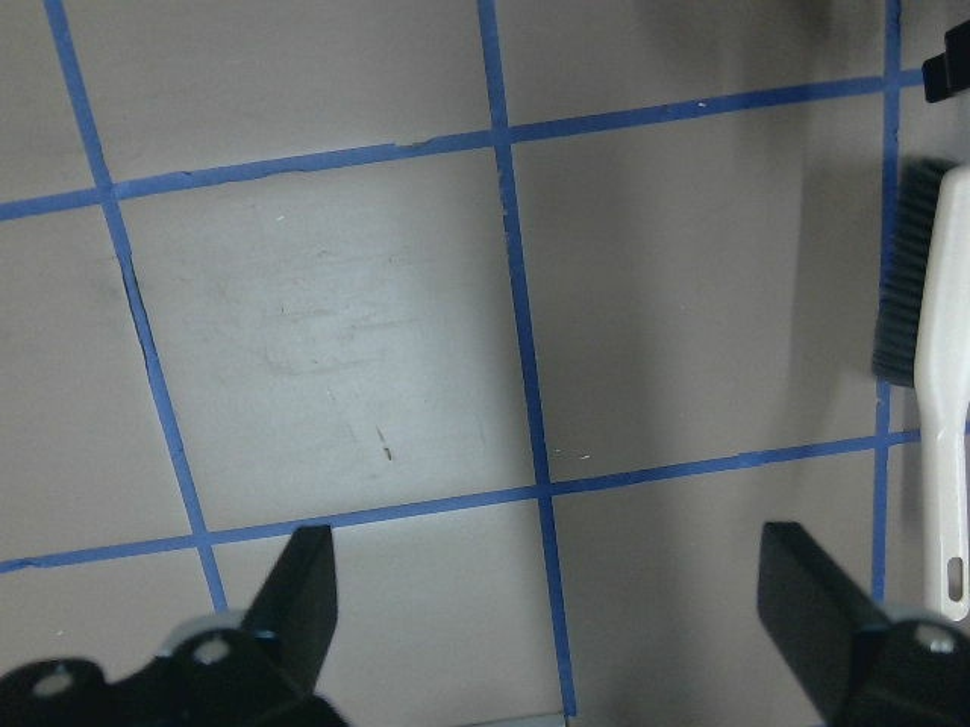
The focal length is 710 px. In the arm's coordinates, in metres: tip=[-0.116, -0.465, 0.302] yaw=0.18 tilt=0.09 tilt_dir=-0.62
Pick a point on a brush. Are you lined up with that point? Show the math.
Brush: pixel (920, 355)
Where the gripper would land: (495, 295)
Error right in the picture ≈ 0.256 m
Error up in the picture ≈ -0.036 m
Picture right, in the arm's axes = (cos(yaw), sin(yaw)) = (cos(0.18), sin(0.18)) = (0.984, 0.179)
Picture up, in the arm's axes = (-sin(yaw), cos(yaw)) = (-0.179, 0.984)
Move = error right × picture right + error up × picture up = 0.256 × (0.984, 0.179) + (-0.036) × (-0.179, 0.984) = (0.258, 0.010) m
Goal = tip + move = (-0.116, -0.465) + (0.258, 0.010) = (0.142, -0.455) m
Distance to move = √(0.258² + 0.010²) = 0.258 m
Lined up (within 0.02 m)? 0.258 ≥ 0.02, so no
